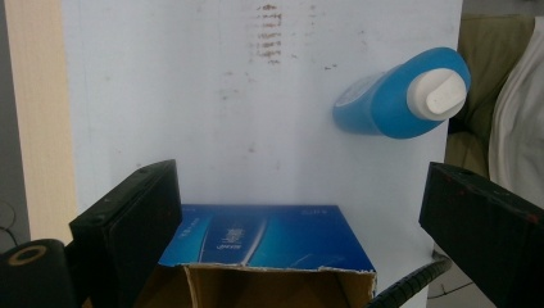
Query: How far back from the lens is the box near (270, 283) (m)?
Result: It's roughly 0.338 metres from the lens.
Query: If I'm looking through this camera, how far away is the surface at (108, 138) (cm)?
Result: Depth: 38.3 centimetres.
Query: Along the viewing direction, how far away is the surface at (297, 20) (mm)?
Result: Estimated at 357 millimetres.
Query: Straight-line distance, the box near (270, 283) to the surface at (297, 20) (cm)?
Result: That's roughly 33.0 centimetres.
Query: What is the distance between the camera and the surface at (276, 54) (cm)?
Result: About 36.3 centimetres.
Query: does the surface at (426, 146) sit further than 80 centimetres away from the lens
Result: No
